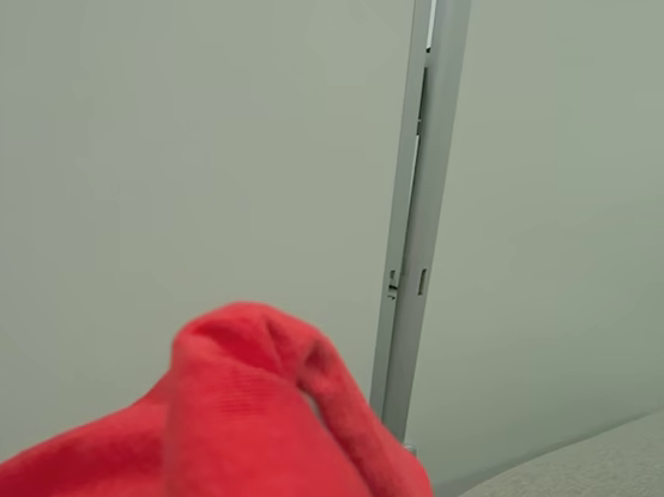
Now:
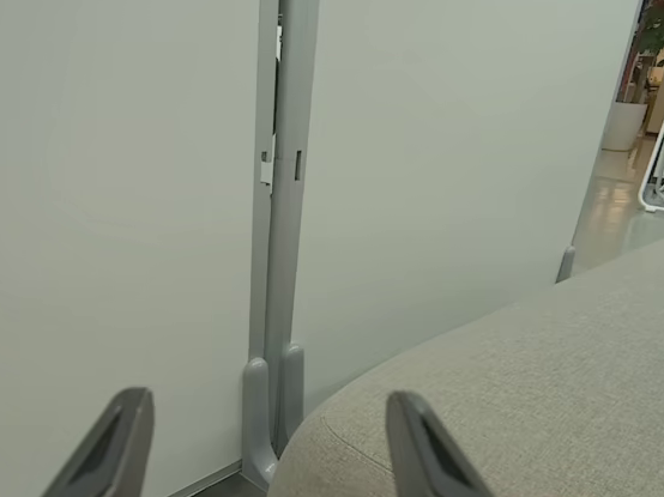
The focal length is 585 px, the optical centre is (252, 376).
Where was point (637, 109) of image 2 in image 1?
out of view
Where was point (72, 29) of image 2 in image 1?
[242, 174]
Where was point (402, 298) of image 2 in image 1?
[515, 405]
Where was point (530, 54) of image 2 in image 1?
[651, 177]
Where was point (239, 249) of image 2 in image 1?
[362, 355]
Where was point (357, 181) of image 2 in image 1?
[476, 295]
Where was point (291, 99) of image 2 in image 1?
[420, 225]
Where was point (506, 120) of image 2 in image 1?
[626, 238]
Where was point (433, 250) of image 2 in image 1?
[548, 360]
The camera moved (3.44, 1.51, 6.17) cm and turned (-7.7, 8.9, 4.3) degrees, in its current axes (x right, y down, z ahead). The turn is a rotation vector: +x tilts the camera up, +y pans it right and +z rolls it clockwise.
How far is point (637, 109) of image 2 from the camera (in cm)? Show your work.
In image 1: out of view, so can't triangulate
Depth ≈ 412.1 cm
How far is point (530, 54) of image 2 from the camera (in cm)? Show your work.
In image 1: (651, 177)
Lens distortion: too large to triangulate
Depth ≈ 94.2 cm
